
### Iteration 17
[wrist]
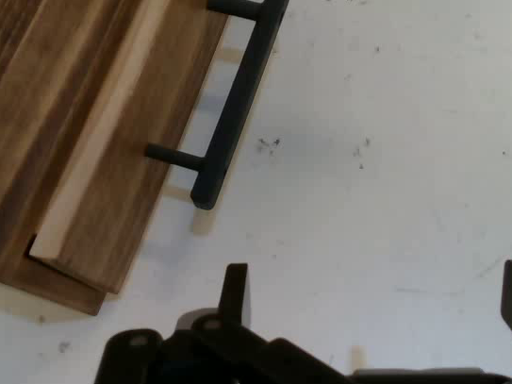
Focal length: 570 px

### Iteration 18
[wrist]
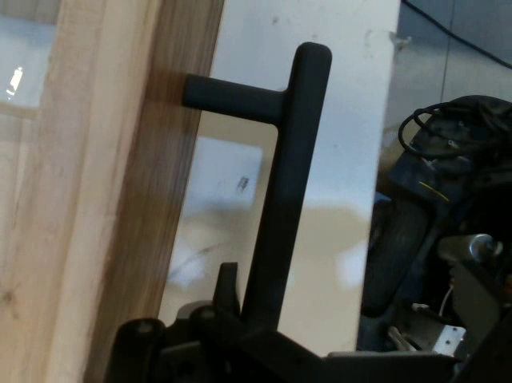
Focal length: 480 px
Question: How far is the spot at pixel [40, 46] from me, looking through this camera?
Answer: 0.264 meters

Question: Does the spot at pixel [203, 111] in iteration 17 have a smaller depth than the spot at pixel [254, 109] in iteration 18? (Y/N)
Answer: N

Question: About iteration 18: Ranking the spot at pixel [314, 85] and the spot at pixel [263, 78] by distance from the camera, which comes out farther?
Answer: The spot at pixel [263, 78]

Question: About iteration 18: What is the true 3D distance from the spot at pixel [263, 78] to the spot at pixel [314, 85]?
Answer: 0.087 meters

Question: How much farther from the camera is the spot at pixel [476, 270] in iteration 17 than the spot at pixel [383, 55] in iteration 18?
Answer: 0.140 meters

